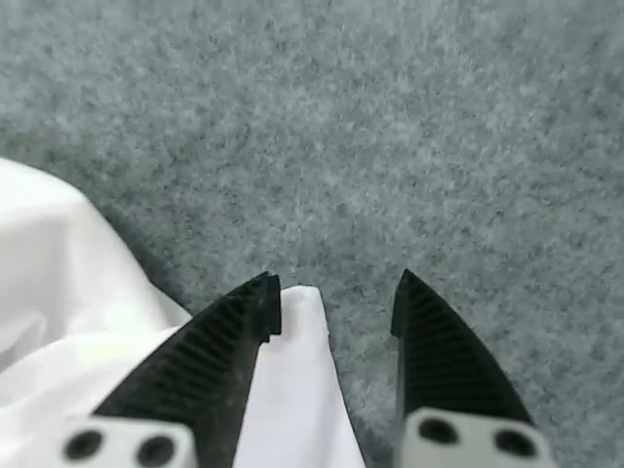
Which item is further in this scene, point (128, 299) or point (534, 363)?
point (534, 363)

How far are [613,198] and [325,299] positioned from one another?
100mm

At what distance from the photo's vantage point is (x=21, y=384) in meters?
0.136

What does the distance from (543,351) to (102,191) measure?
0.153 metres

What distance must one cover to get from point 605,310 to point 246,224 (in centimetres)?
12.5

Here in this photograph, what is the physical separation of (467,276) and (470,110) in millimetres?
53

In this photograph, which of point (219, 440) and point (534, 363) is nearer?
point (219, 440)

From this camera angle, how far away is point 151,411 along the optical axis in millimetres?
78

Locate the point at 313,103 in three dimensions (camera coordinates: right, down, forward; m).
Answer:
(0.002, -0.037, 0.133)

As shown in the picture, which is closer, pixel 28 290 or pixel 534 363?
pixel 28 290

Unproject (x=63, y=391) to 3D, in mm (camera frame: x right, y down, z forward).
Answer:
(-76, 51, 138)

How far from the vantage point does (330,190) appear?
0.450 feet

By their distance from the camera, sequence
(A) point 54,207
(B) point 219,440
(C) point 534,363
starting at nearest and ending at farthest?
(B) point 219,440 < (A) point 54,207 < (C) point 534,363

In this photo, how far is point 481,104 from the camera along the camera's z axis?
136 millimetres

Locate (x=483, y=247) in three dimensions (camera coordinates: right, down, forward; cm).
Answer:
(5.7, 0.6, 14.4)

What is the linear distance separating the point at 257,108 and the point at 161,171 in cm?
3.5

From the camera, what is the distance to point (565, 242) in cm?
14.6

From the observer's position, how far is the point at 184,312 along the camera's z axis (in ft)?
0.457

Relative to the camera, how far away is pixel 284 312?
0.458ft

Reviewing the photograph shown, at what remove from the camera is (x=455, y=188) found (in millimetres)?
140

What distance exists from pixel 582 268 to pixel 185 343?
0.424ft

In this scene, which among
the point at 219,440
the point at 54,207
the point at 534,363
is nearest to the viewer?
the point at 219,440

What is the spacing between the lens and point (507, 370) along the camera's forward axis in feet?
0.499
